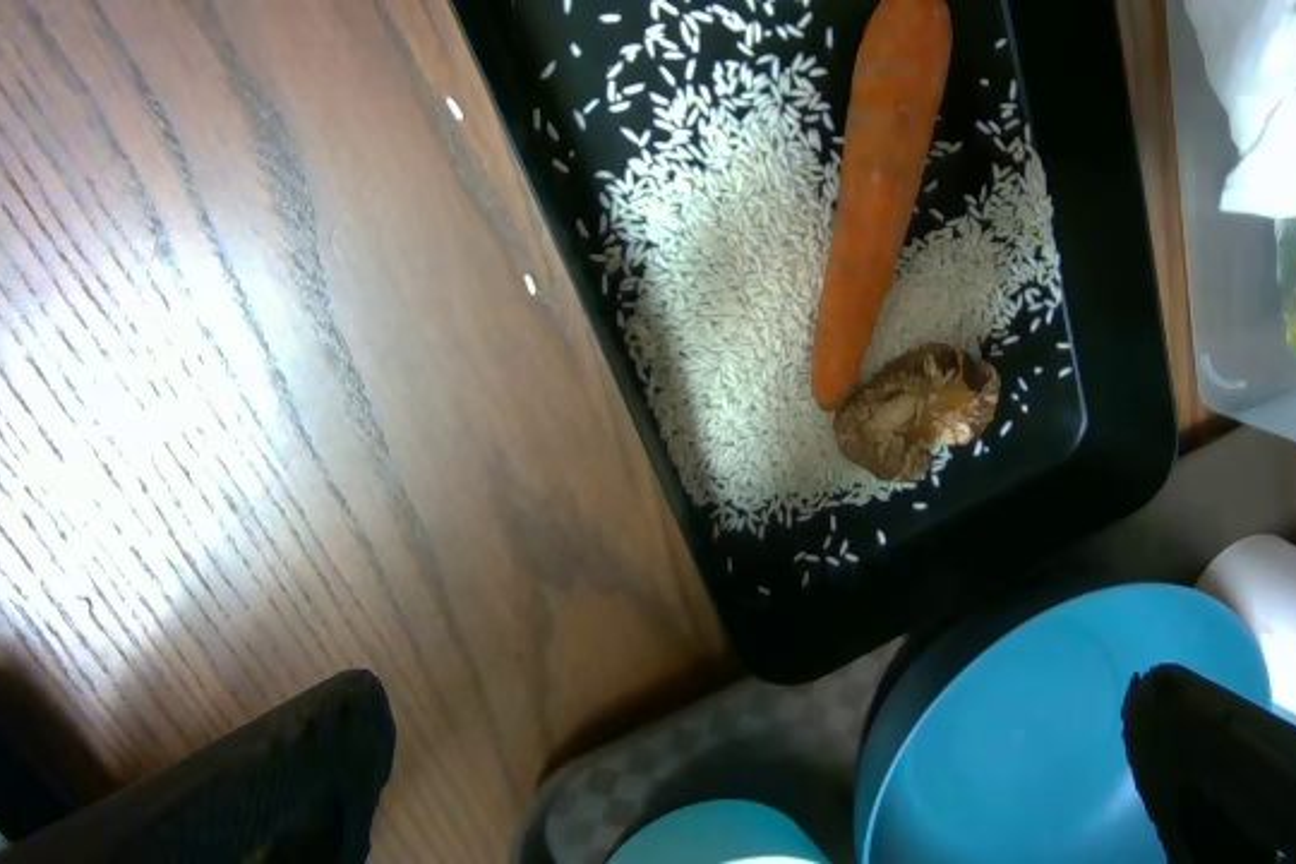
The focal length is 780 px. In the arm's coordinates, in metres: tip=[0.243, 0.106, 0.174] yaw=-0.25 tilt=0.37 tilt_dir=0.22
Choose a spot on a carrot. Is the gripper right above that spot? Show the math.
Carrot: pixel (908, 39)
Spot straight below the gripper: (580, 383)
Gap right in the picture ≈ 0.099 m
Gap up in the picture ≈ 0.108 m
Picture right, in the arm's axes = (cos(yaw), sin(yaw)) = (cos(-0.25), sin(-0.25)) = (0.969, -0.247)
Picture up, in the arm's axes = (-sin(yaw), cos(yaw)) = (0.247, 0.969)
Move = gap right · picture right + gap up · picture up = 0.099 · (0.969, -0.247) + 0.108 · (0.247, 0.969) = (0.123, 0.080) m
Target = tip + move = (0.243, 0.106) + (0.123, 0.080) = (0.366, 0.186) m
Distance to move = √(0.123² + 0.080²) = 0.147 m
Lined up (within 0.02 m)? 0.147 ≥ 0.02, so no
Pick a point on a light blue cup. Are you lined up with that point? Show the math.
Light blue cup: pixel (690, 829)
Spot straight below the gripper: (580, 383)
Gap right in the picture ≈ 0.030 m
Gap up in the picture ≈ -0.173 m
Picture right, in the arm's axes = (cos(yaw), sin(yaw)) = (cos(-0.25), sin(-0.25)) = (0.969, -0.247)
Picture up, in the arm's axes = (-sin(yaw), cos(yaw)) = (0.247, 0.969)
Move = gap right · picture right + gap up · picture up = 0.030 · (0.969, -0.247) + (-0.173) · (0.247, 0.969) = (-0.014, -0.175) m
Target = tip + move = (0.243, 0.106) + (-0.014, -0.175) = (0.229, -0.069) m
Distance to move = √((-0.014)² + (-0.175)²) = 0.176 m
Lined up (within 0.02 m)? 0.176 ≥ 0.02, so no
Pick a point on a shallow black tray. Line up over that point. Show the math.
Shallow black tray: pixel (1069, 471)
Spot straight below the gripper: (580, 383)
Gap right in the picture ≈ 0.199 m
Gap up in the picture ≈ -0.047 m
Picture right, in the arm's axes = (cos(yaw), sin(yaw)) = (cos(-0.25), sin(-0.25)) = (0.969, -0.247)
Picture up, in the arm's axes = (-sin(yaw), cos(yaw)) = (0.247, 0.969)
Move = gap right · picture right + gap up · picture up = 0.199 · (0.969, -0.247) + (-0.047) · (0.247, 0.969) = (0.181, -0.095) m
Target = tip + move = (0.243, 0.106) + (0.181, -0.095) = (0.424, 0.011) m
Distance to move = √(0.181² + (-0.095)²) = 0.204 m
Lined up before moving (within 0.02 m)? 0.204 ≥ 0.02, so no
